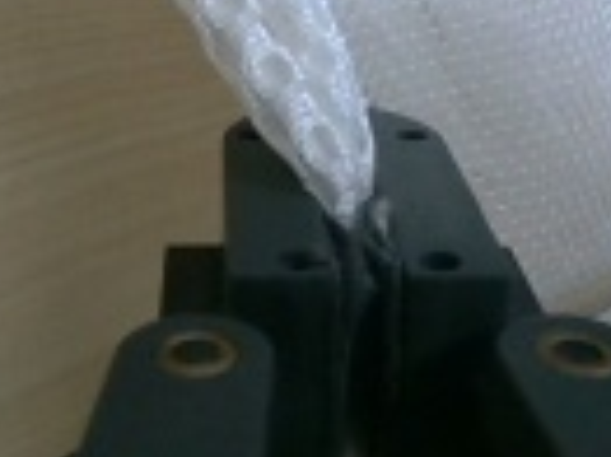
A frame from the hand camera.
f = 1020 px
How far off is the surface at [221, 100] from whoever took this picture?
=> I'd say 18.9cm.
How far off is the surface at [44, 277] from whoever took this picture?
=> I'd say 15.5cm.
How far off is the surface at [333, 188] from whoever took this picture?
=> I'd say 9.4cm.
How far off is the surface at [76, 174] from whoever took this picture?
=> I'd say 16.1cm.
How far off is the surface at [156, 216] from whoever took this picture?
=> I'd say 17.5cm.
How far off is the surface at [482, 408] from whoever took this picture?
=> I'd say 7.5cm.
